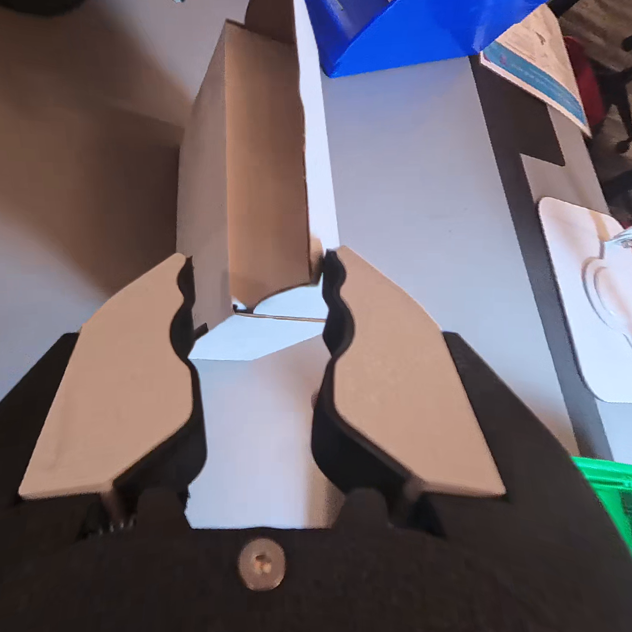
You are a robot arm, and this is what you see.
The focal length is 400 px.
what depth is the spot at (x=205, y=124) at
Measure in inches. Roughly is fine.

8 inches

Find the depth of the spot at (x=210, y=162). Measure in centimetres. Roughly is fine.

18 centimetres

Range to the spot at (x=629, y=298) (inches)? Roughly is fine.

20 inches

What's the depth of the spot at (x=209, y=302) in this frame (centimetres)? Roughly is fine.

17 centimetres

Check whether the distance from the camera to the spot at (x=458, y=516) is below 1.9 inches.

no

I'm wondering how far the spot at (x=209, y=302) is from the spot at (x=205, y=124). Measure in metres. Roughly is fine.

0.10 metres

